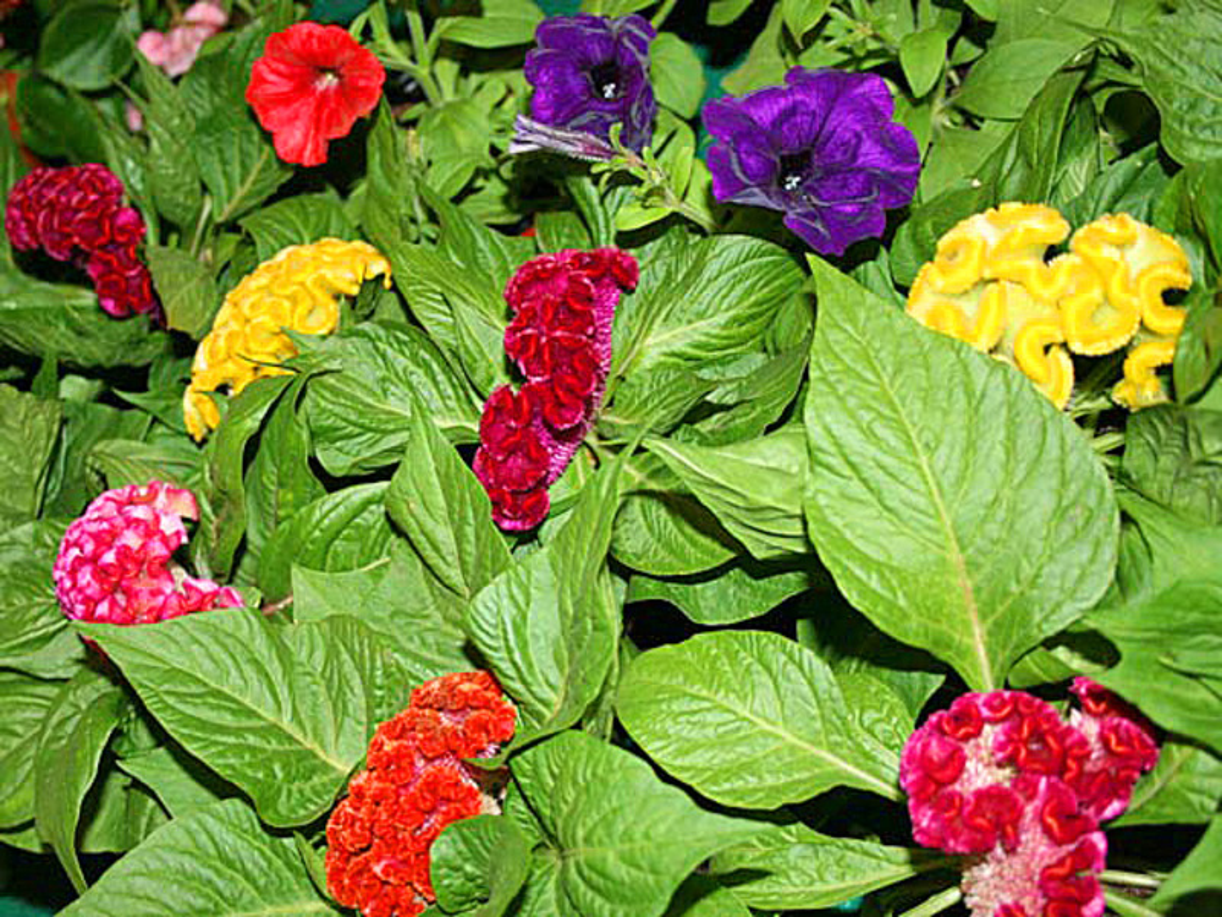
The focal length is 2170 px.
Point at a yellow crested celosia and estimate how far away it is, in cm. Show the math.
Position in the image: (1057, 294)
Edge pixels: (920, 272), (1183, 318)
Size in pixels = √((1183 − 920)² + (318 − 272)²) = 267 px
Actual size ≈ 7.3 cm
Depth = focal length × actual size / size in pixels = 2170 × 7.3 / 267 = 59.3 cm
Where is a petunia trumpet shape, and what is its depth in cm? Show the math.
Position in the image: (814, 155)
Edge pixels: (704, 126), (917, 179)
Size in pixels = √((917 − 704)² + (179 − 126)²) = 219 px
Actual size ≈ 6.6 cm
Depth = focal length × actual size / size in pixels = 2170 × 6.6 / 219 = 65.4 cm
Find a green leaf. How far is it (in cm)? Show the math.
Position in the image: (949, 489)
Edge pixels: (814, 260), (1044, 636)
Size in pixels = √((1044 − 814)² + (636 − 260)²) = 441 px
Actual size ≈ 11.6 cm
Depth = focal length × actual size / size in pixels = 2170 × 11.6 / 441 = 57.1 cm
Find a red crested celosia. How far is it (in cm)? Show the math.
Position in the image: (552, 376)
Edge pixels: (503, 526), (588, 251)
Size in pixels = √((588 − 503)² + (526 − 251)²) = 288 px
Actual size ≈ 8.7 cm
Depth = focal length × actual size / size in pixels = 2170 × 8.7 / 288 = 65.6 cm
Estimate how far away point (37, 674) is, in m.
0.736
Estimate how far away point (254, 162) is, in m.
0.824
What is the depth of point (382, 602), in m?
0.667
